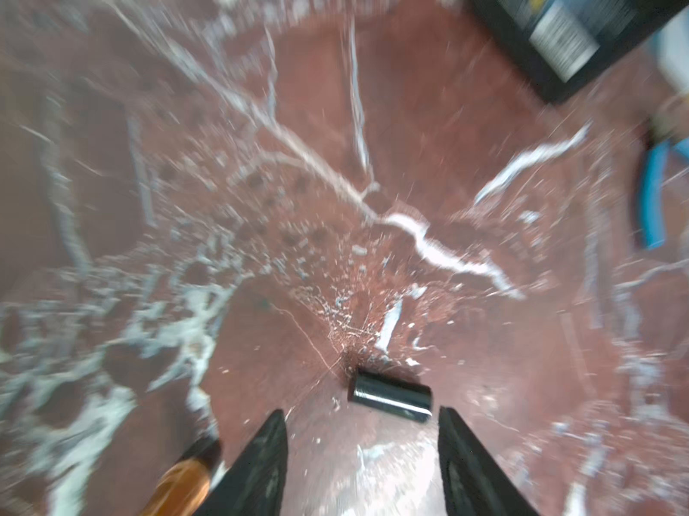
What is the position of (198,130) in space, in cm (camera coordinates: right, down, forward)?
(-9.4, -7.7, 19.4)

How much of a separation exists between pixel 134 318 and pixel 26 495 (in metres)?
0.089

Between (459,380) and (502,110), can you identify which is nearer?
(459,380)

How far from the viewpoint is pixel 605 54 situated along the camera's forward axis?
17.8 cm

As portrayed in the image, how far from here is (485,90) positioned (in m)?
0.226

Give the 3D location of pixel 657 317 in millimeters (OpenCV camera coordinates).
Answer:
(248, 44, 213)

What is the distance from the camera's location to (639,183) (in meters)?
0.231

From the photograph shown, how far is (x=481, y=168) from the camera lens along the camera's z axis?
215 millimetres

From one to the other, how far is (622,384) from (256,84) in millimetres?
333

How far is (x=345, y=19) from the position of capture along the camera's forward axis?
0.221m

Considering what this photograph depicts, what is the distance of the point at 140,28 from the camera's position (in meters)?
0.200

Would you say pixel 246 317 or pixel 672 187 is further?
pixel 672 187

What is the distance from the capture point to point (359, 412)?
178 millimetres

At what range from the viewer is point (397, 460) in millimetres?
176

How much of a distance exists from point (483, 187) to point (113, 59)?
26.3 centimetres

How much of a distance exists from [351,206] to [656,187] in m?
0.257

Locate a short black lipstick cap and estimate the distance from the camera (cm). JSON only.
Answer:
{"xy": [391, 397], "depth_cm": 17.2}

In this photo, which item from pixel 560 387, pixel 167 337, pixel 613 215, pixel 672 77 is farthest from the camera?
pixel 672 77
